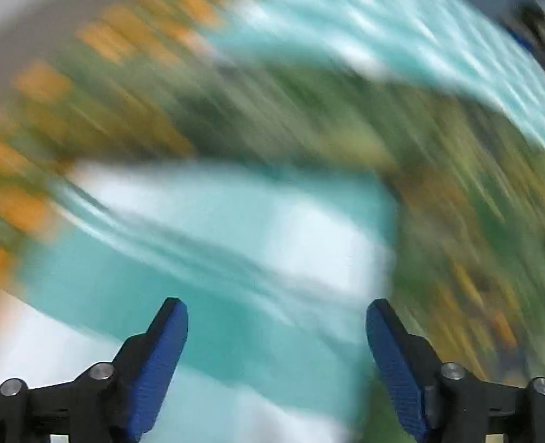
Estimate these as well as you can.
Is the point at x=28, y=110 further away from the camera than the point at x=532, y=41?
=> Nope
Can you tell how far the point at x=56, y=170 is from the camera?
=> About 22.6 cm
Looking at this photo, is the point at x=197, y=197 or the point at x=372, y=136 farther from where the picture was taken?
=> The point at x=372, y=136
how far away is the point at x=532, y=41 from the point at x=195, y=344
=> About 275.7 cm
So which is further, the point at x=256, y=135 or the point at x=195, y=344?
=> The point at x=256, y=135
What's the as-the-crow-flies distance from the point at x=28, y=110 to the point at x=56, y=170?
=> About 9.2 cm
